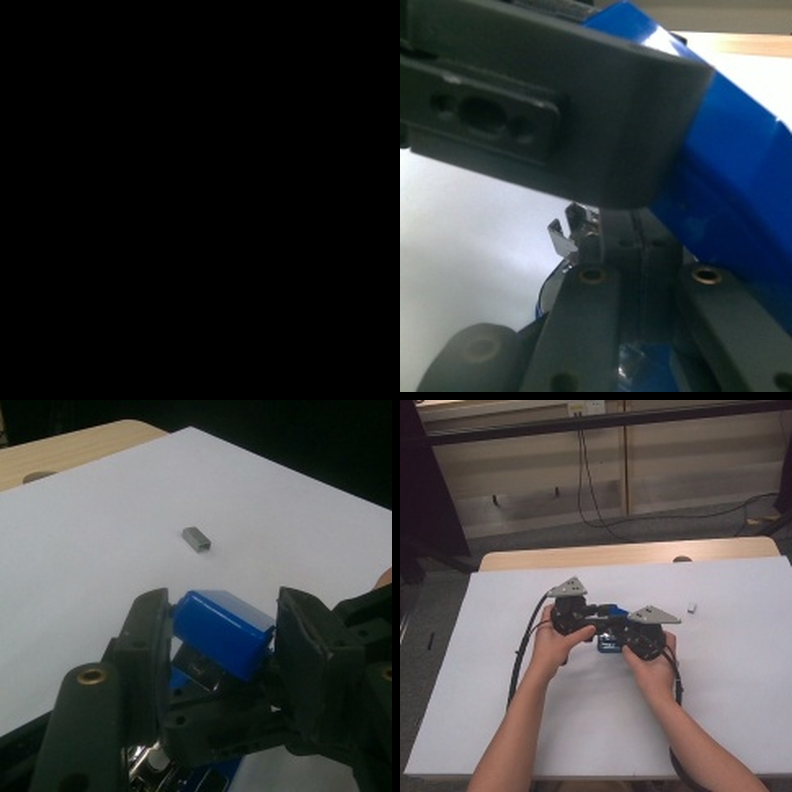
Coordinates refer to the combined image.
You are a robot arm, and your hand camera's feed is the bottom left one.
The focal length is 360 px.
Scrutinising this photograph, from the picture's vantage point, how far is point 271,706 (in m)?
0.097

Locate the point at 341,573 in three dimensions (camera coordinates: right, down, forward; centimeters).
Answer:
(13.0, -2.0, 31.6)

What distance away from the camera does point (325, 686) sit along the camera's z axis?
0.070 meters

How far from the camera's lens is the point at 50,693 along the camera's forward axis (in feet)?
0.566

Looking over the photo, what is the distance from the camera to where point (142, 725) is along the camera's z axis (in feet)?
0.241

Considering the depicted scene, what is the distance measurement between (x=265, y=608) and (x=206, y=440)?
32.6 centimetres

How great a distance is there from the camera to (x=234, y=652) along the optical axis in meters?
0.096

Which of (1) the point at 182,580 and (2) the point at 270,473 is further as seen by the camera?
(2) the point at 270,473

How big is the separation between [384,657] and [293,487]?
0.346 metres

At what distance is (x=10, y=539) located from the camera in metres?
0.247

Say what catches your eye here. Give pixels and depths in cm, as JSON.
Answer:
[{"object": "blue stapler", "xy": [222, 634], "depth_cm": 9.7}]

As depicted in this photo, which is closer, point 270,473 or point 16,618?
point 16,618

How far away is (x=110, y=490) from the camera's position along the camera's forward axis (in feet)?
1.080

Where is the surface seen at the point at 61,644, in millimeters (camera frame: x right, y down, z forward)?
(-75, 27, 195)

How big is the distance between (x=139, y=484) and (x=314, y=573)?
0.188m

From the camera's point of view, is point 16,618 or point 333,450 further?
point 333,450

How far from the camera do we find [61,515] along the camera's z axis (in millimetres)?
283

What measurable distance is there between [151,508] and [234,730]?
25.6 cm
